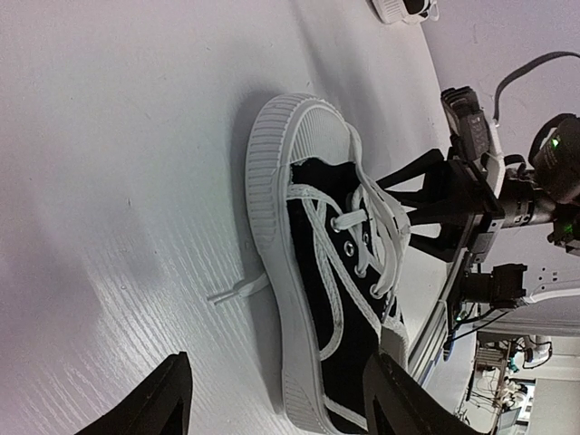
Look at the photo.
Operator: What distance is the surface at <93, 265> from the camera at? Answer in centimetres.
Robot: 12.2 centimetres
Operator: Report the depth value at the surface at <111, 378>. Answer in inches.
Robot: 4.8 inches
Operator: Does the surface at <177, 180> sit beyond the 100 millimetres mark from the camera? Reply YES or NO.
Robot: YES
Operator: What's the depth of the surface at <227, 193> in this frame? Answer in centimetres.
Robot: 17.9 centimetres
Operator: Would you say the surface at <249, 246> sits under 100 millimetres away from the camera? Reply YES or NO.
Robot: NO
